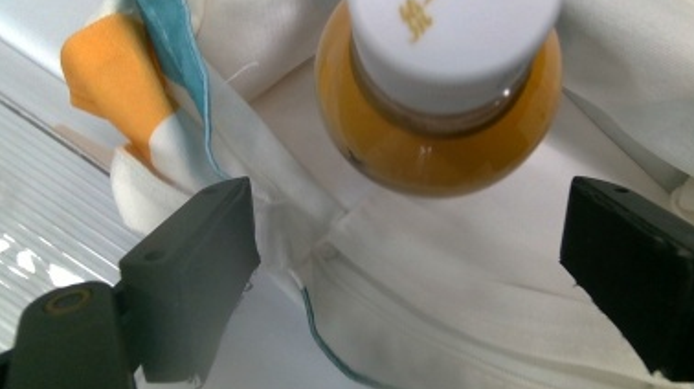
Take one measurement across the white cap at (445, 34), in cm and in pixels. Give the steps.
Real size ≈ 2.6 cm
Edge pixels: (353, 34), (546, 34)
Size in pixels = 546 - 353 = 193 px
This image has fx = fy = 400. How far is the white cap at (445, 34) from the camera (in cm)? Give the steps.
Depth = focal length · real size / size in pixels = 400 · 2.6 / 193 = 5.4 cm
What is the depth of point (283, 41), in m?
0.16
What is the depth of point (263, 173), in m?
0.17
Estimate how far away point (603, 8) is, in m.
0.13
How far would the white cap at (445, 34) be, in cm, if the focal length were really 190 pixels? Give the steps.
Depth = focal length · real size / size in pixels = 190 · 2.6 / 193 = 2.6 cm
